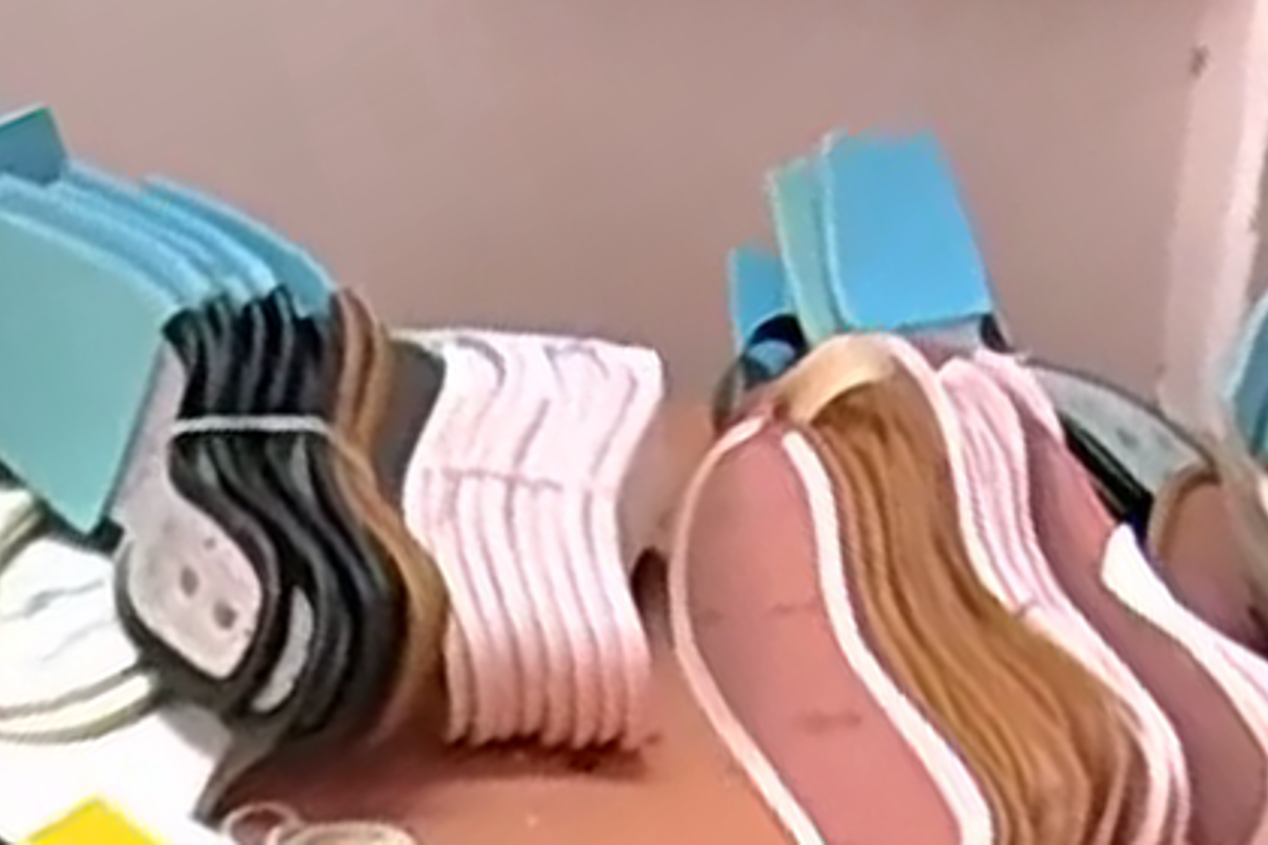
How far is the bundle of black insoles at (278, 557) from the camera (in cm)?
71.5
